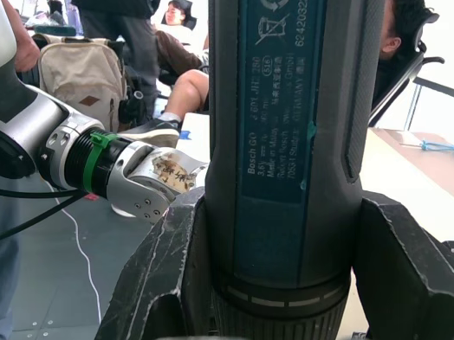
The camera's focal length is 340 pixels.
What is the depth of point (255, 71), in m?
0.064
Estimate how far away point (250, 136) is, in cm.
6.8
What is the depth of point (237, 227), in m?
0.075
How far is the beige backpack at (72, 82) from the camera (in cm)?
112.8
